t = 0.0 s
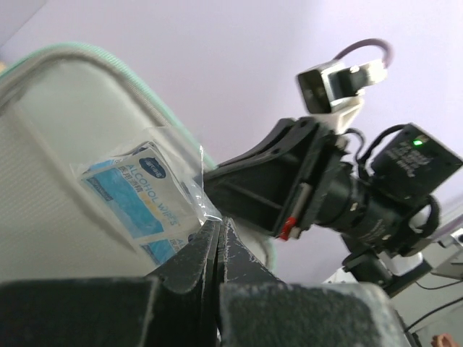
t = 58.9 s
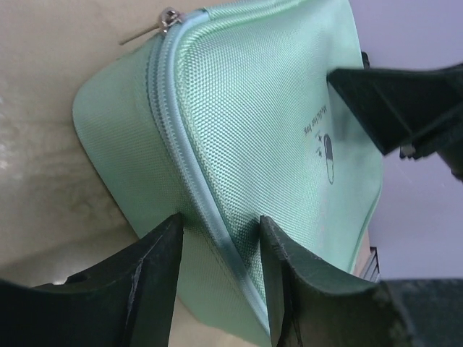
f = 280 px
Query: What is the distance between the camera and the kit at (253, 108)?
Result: 14.1 centimeters.
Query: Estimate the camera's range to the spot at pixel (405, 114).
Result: 20.6 centimeters.
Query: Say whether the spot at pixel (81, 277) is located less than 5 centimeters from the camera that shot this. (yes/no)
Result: No.
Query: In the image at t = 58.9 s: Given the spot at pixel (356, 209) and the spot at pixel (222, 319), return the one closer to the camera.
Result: The spot at pixel (222, 319).
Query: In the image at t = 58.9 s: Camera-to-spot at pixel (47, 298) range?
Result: 4.1 centimeters.
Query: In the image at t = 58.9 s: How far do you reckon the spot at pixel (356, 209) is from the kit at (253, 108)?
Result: 19.4 centimeters.
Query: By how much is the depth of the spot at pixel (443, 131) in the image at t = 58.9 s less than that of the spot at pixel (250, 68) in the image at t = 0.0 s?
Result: 45.3 centimeters.
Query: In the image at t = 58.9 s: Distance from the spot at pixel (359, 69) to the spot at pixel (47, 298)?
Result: 23.5 centimeters.
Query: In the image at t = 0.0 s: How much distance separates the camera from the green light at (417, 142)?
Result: 23.1 centimeters.
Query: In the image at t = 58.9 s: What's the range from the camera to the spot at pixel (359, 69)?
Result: 21.6 centimeters.
